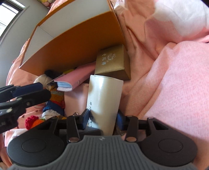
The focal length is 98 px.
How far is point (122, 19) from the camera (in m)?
0.226
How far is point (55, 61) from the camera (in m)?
0.224
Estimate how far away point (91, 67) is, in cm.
21.1
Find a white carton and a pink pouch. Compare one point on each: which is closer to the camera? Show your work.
White carton: at (104, 102), depth ~ 11.2 cm
Pink pouch: at (75, 78), depth ~ 17.2 cm
Compare the depths: 11.2 < 17.2
Answer: white carton
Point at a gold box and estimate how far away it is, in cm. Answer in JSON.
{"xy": [112, 62], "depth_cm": 16.8}
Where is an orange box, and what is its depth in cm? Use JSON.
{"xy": [73, 52], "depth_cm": 20.3}
